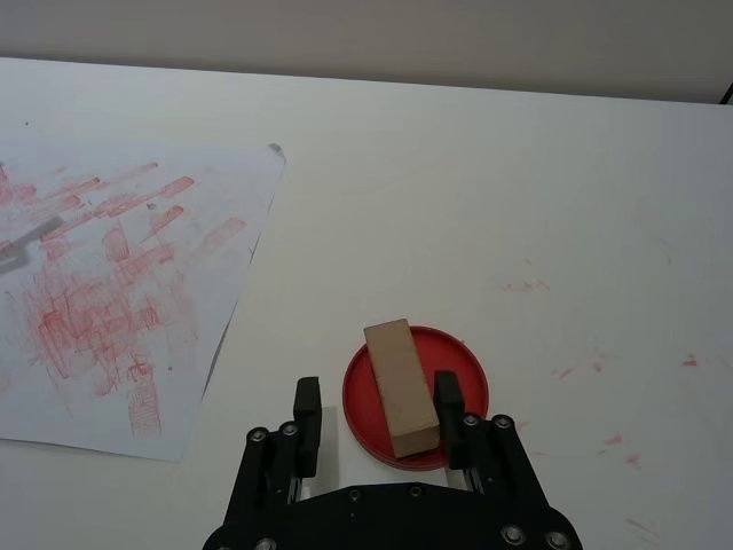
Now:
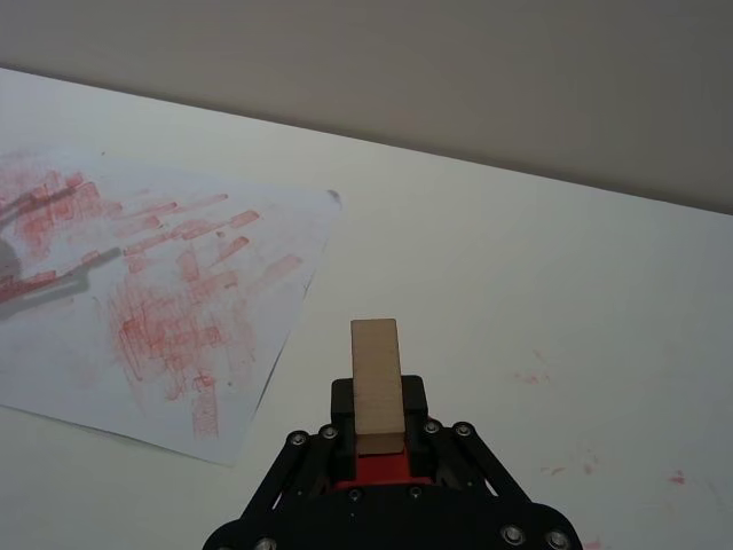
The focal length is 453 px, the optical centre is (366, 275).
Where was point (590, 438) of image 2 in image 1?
[592, 338]
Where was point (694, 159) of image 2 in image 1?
[660, 48]
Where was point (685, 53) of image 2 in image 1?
out of view
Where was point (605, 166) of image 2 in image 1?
[569, 70]
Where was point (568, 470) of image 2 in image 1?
[575, 372]
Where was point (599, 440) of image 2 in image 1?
[602, 338]
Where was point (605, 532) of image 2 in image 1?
[620, 426]
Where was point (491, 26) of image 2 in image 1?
out of view
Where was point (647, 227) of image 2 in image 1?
[620, 125]
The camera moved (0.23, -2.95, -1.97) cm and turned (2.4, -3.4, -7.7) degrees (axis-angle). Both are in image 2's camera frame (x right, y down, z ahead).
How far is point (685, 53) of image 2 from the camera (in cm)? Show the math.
Match in image 1: out of view, so can't triangulate
Depth ≈ 25.9 cm
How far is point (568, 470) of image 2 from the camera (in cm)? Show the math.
Match in image 1: (575, 372)
Lens distortion: small
Corrected for the turn = (575, 372) rotated by (-2.4, 3.4, 7.7) degrees = (594, 425)
Shift in y = 425 - 470 = -45 px
Pixels from centre = 425 - 275 = 150 px
Depth = (focal length * move down - pixels from centre * move ahead) / shift = (453 * (-2.95) - 150 * (-1.97)) / (-45) = (-1336.35 - (-295.5)) / (-45) = -1040.85 / (-45) = 23.1 cm
